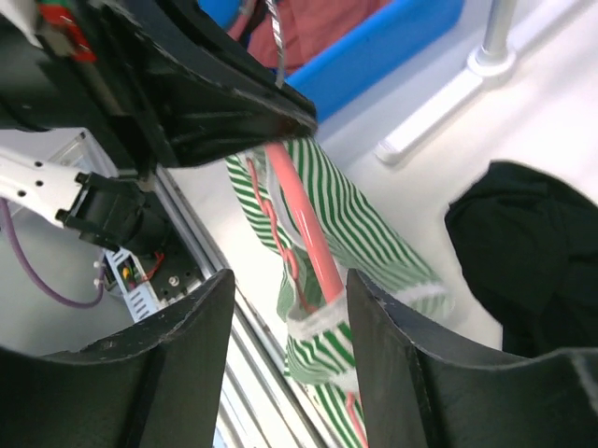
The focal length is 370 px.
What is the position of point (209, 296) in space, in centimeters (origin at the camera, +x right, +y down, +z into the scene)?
(-2.7, 2.1, 11.0)

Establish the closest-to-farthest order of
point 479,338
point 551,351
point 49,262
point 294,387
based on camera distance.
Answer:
point 551,351 < point 479,338 < point 294,387 < point 49,262

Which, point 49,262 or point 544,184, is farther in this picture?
point 49,262

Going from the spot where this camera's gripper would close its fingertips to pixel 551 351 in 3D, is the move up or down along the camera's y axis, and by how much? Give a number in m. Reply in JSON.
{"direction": "down", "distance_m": 0.092}

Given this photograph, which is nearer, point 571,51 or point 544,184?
point 544,184

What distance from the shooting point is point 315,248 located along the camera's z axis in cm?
19.3

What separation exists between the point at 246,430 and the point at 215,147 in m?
0.35

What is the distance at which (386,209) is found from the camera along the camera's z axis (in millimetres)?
452

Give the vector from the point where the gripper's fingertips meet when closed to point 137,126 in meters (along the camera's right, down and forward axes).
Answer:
(-0.073, -0.068, 0.024)

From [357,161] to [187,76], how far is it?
35.5 cm

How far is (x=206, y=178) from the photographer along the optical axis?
557mm

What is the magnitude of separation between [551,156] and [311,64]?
29.2 centimetres

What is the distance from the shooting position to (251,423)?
0.41m

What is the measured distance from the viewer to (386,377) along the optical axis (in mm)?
87

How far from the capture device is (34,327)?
1.833 ft

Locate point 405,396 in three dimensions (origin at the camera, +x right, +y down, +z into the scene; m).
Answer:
(0.021, 0.034, 0.072)

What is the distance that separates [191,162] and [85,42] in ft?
0.28

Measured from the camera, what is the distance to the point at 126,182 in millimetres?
442

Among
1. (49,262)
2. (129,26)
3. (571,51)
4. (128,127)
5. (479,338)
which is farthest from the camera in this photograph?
(49,262)

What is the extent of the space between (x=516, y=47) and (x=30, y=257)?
0.79 meters

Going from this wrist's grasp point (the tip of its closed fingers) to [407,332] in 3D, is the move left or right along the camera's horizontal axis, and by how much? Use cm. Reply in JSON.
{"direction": "right", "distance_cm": 2.9}

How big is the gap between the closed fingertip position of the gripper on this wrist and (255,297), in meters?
0.33

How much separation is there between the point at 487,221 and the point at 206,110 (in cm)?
30.3

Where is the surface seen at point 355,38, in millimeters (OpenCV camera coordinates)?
(62, -208, 401)

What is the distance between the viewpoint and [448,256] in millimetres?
410

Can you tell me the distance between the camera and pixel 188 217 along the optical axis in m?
0.54

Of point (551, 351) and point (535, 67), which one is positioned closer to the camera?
point (551, 351)
